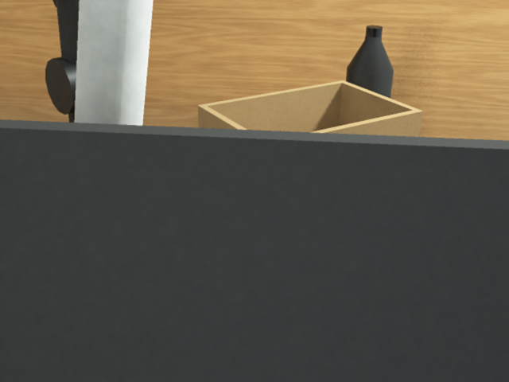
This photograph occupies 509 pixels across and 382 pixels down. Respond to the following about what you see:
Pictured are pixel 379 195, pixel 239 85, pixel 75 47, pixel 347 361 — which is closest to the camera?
pixel 379 195

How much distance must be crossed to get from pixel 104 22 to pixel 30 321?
1.007ft

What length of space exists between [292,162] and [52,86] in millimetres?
825

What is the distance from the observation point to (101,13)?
629 mm

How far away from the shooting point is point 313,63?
1.52m

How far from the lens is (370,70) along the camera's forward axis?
113.8 cm

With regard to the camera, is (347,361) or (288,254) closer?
(288,254)

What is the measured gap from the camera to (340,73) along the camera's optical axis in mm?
1531

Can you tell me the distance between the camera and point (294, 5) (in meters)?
1.47

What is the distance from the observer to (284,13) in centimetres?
147.8

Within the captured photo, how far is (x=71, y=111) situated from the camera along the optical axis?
46.46 inches

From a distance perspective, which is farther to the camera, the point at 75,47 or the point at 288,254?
the point at 75,47

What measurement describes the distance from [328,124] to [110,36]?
590 mm

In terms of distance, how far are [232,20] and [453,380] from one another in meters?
1.10

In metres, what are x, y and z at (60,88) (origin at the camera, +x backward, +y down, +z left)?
(-1.179, -0.194, 0.368)

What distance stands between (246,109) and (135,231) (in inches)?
20.55

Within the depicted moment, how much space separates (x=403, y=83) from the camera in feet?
5.02

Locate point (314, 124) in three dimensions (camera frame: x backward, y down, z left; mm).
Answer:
(-1134, -121, -110)

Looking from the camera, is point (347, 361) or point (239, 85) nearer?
point (347, 361)

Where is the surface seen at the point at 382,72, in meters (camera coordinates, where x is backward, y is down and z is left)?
(-1.140, -0.217, -0.234)

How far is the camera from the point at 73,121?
4.003 ft

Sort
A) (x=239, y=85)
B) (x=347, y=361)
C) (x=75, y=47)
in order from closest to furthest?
1. (x=347, y=361)
2. (x=75, y=47)
3. (x=239, y=85)

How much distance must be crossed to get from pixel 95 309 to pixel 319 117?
2.132 ft
